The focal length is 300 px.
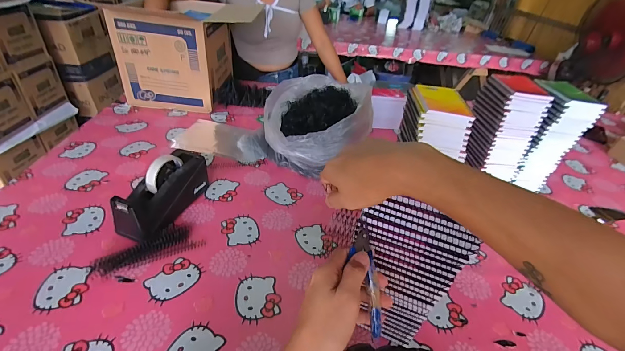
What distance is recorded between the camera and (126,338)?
1.461ft

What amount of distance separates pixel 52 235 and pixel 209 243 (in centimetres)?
30.1

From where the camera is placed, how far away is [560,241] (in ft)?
0.688

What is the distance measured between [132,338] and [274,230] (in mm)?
297

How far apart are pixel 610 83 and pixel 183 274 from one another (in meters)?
2.487

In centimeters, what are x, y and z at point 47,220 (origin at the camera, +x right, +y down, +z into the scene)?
(-54.3, 9.2, 61.7)

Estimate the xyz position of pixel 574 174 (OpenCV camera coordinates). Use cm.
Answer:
(83.3, -0.2, 95.4)

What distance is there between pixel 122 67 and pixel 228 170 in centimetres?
54.6

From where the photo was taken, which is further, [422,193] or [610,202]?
[610,202]

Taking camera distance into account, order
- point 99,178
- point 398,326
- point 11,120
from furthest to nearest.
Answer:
1. point 11,120
2. point 99,178
3. point 398,326

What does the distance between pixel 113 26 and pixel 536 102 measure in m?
1.159

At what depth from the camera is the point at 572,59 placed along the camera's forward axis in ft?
6.649

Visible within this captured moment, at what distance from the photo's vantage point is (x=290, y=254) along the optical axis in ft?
1.954

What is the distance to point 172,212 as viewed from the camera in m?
0.630

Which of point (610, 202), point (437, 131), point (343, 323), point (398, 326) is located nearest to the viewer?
point (343, 323)

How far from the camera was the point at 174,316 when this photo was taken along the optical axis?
479 mm

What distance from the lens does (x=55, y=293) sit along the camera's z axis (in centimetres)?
49.0

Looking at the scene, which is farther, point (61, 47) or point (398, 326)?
point (61, 47)

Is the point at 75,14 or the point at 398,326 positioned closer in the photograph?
the point at 398,326

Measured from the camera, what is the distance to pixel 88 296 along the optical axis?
0.492 meters

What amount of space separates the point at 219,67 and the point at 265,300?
86.7 centimetres

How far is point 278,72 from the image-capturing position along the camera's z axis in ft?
4.484

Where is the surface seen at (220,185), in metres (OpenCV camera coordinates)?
(-0.229, 0.025, 0.748)
